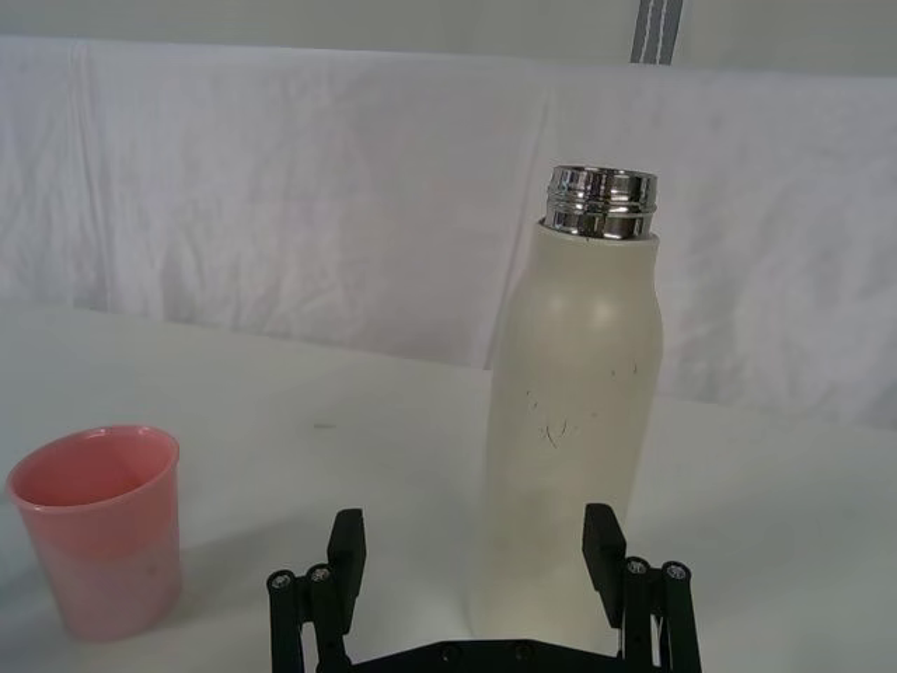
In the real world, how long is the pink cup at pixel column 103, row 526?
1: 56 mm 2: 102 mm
2
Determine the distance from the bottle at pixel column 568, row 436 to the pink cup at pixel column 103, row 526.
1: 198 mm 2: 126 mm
1
